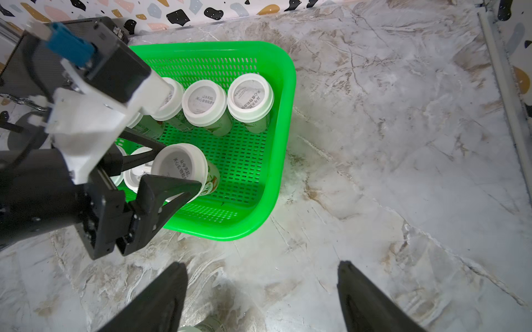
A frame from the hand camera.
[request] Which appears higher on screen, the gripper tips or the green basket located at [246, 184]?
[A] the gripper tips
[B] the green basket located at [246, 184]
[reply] [B] the green basket located at [246, 184]
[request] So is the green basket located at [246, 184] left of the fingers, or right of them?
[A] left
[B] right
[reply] [A] left
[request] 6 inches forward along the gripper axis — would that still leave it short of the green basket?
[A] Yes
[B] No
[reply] [A] Yes
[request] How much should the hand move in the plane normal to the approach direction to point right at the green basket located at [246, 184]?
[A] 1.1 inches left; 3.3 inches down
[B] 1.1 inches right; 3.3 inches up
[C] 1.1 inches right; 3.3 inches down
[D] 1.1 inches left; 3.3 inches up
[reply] [A] 1.1 inches left; 3.3 inches down
